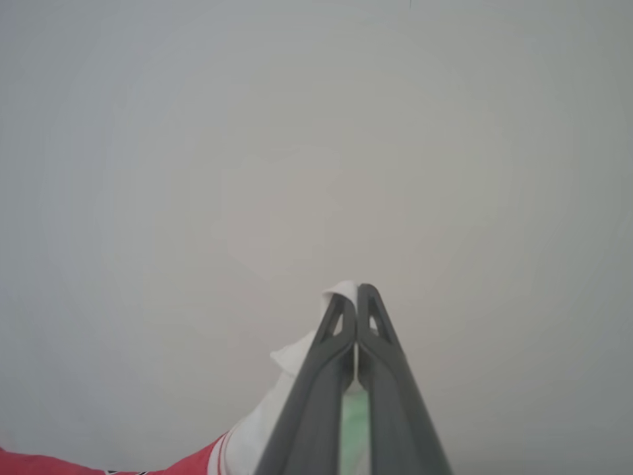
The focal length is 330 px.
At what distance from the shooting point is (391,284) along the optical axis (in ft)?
1.465

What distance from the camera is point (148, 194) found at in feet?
1.787

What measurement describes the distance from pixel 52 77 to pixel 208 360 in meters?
0.525

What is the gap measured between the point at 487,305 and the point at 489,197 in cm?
14.2

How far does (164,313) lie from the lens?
602mm

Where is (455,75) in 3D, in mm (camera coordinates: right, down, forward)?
(158, -184, 355)

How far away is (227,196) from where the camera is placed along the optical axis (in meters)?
0.501

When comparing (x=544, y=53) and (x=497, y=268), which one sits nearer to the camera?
(x=544, y=53)

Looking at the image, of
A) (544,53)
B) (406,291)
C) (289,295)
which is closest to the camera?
(544,53)

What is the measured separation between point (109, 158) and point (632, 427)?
2.797 feet

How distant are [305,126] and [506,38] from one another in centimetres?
25.3

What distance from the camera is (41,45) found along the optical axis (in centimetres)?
53.8

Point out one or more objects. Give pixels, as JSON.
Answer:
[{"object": "garment", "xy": [297, 359]}]

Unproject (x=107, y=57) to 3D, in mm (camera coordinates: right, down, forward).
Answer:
(-307, -264, 506)

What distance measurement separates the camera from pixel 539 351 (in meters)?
0.399

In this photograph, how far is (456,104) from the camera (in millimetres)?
365

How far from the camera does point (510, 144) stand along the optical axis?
354 millimetres

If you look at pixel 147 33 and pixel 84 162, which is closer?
pixel 147 33
